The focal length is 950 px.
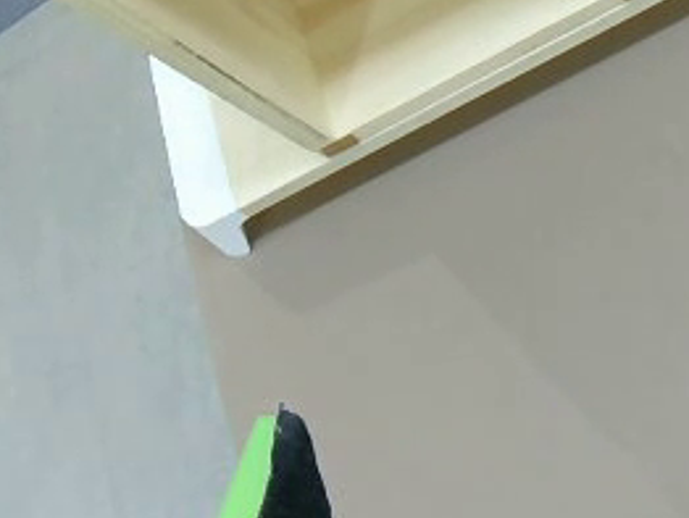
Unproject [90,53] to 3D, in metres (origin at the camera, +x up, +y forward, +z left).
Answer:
(0.432, 1.996, 0.560)

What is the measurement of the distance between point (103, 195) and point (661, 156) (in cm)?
152.6

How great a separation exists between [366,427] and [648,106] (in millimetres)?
253

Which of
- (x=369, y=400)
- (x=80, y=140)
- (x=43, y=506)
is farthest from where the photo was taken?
(x=80, y=140)

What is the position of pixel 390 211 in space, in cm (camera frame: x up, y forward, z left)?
(2.9, 59.2, -2.8)

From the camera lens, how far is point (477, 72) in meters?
0.510

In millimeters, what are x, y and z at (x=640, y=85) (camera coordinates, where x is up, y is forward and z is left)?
(100, 530, -172)

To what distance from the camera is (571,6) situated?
0.485 meters

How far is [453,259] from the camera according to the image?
56.5 cm

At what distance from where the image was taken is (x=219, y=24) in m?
0.455

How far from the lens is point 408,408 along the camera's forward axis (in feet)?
1.839

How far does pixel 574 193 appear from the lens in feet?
1.762

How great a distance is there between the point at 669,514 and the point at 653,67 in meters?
0.256

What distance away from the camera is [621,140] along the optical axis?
529 millimetres

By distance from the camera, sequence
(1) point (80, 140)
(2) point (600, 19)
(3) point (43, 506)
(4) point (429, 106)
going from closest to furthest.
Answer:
(2) point (600, 19)
(4) point (429, 106)
(3) point (43, 506)
(1) point (80, 140)

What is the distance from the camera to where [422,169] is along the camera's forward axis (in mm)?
587

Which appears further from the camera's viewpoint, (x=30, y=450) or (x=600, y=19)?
(x=30, y=450)

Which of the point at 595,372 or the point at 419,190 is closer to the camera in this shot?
the point at 595,372

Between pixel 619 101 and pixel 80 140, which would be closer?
pixel 619 101

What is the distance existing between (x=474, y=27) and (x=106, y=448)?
1.449 meters

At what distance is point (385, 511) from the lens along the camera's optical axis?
55.3cm

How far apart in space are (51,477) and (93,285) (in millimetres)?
394

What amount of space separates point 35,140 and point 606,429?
176.7 centimetres
